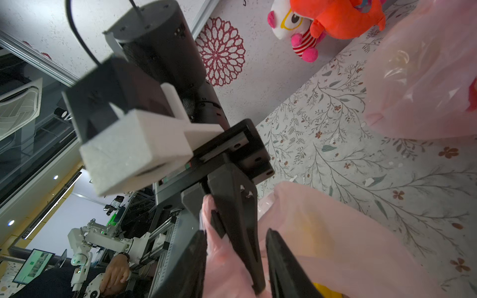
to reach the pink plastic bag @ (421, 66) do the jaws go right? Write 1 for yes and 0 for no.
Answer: 1
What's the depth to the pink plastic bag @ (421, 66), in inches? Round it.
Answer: Approximately 8 in.
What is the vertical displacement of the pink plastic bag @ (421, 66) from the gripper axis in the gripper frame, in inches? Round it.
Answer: Up 3 in.
